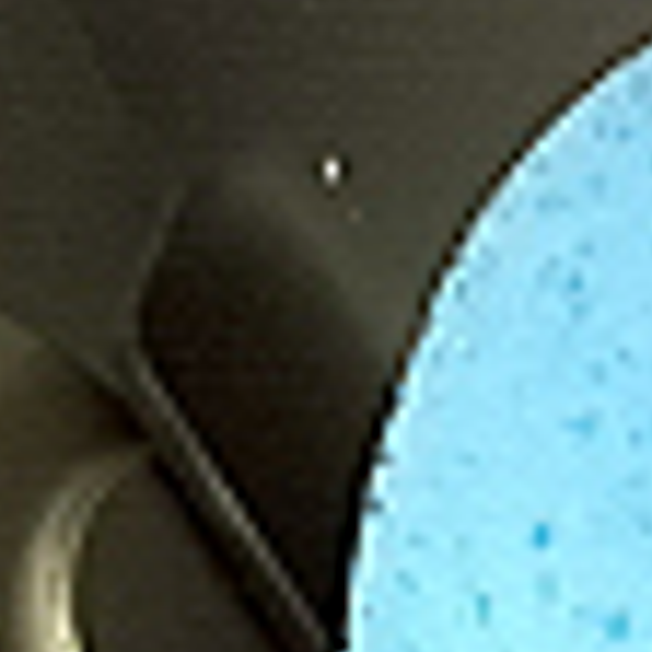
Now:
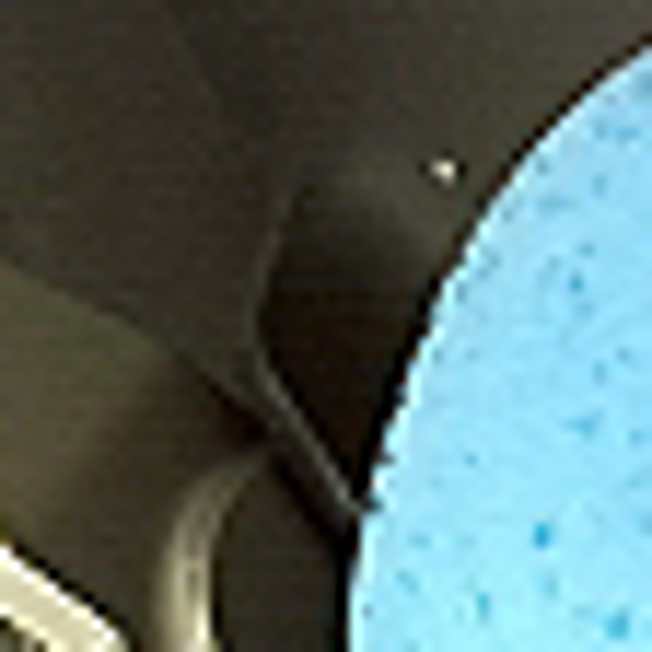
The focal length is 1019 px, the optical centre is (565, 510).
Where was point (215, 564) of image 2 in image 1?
[80, 563]
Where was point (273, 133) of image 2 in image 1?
[166, 129]
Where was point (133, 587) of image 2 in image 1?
out of view
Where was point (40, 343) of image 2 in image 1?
out of view
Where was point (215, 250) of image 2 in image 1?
[112, 245]
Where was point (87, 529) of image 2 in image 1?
out of view
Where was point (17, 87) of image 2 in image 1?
out of view
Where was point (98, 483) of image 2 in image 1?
out of view
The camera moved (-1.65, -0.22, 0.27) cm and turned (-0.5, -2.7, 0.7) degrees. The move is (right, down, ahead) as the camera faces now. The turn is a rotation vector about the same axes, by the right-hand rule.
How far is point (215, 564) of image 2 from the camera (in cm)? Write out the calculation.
Same point in image 1: (80, 563)
Lens distortion: small
With the camera's turn undone = (80, 563) rotated by (0.5, 2.7, -0.7) degrees = (138, 559)
Shift in x = 138 - 215 = -77 px
Pixels from centre = 138 - 565 = -427 px
Depth = (focal length * move right - pixels from centre * move ahead) / shift = (1019 * (-1.65) - (-427) * 0.27) / (-77) = (-1681.35 - (-115.29)) / (-77) = -1566.06 / (-77) = 20.3 cm
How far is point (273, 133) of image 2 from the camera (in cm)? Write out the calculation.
Same point in image 1: (166, 129)
Lens distortion: small
With the camera's turn undone = (166, 129) rotated by (0.5, 2.7, -0.7) degrees = (215, 130)
Shift in x = 215 - 273 = -58 px
Pixels from centre = 215 - 565 = -350 px
Depth = (focal length * move right - pixels from centre * move ahead) / shift = (1019 * (-1.65) - (-350) * 0.27) / (-58) = (-1681.35 - (-94.5)) / (-58) = -1586.85 / (-58) = 27.4 cm
